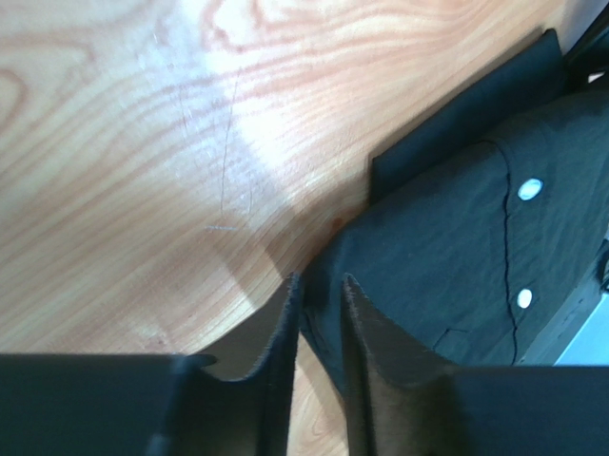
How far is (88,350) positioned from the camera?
0.457ft

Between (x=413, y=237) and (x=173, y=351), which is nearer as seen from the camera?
(x=173, y=351)

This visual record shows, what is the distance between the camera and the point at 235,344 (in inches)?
3.34

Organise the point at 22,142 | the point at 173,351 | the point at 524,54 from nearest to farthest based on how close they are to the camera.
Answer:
the point at 22,142
the point at 173,351
the point at 524,54

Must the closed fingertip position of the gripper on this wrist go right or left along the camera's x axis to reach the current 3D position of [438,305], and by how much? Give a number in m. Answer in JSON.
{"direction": "right", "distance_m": 0.069}

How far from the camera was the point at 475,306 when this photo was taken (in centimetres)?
25.2

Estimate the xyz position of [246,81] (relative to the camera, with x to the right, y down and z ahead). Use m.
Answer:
(-0.019, -0.049, 0.139)

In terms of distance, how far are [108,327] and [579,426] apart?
14.2 centimetres

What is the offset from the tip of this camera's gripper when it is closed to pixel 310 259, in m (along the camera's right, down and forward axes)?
(-0.003, -0.005, 0.037)

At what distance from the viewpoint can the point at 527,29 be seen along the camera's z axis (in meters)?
0.226

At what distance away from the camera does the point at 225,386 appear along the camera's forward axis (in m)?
0.054

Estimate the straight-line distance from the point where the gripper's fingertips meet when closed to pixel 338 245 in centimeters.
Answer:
2.8

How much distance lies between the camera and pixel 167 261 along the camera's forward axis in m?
0.145

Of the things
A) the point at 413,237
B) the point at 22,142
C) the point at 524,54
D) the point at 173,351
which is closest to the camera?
the point at 22,142

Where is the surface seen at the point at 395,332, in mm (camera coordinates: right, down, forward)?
(21, 24, 95)

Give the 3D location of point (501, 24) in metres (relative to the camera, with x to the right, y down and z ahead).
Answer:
(0.104, -0.107, 0.210)

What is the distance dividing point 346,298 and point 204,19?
9.6 centimetres

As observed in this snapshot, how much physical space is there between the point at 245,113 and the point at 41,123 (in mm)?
60

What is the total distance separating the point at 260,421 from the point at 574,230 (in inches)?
12.38

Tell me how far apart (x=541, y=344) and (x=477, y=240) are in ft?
0.998

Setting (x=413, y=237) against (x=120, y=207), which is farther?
(x=413, y=237)

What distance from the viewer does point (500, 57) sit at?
22.0 cm

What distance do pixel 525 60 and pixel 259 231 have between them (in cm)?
18.4

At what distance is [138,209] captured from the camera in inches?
5.23

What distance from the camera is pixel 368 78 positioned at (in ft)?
0.557

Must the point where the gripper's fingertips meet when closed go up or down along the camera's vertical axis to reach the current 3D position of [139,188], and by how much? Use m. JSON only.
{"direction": "up", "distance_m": 0.032}

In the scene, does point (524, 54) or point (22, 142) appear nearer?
point (22, 142)
